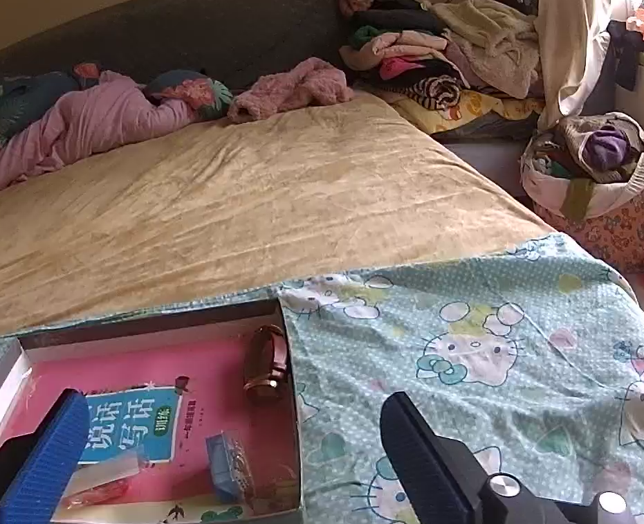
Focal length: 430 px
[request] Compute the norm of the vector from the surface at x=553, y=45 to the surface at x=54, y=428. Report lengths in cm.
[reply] approx. 175.9 cm
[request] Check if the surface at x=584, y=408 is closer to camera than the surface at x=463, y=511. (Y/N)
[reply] N
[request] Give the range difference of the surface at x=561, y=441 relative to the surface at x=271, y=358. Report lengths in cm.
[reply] approx. -7.3 cm
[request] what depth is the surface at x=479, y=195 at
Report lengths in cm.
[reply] approx. 65.8 cm
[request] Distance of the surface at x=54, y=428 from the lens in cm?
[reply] approx. 8.4 cm
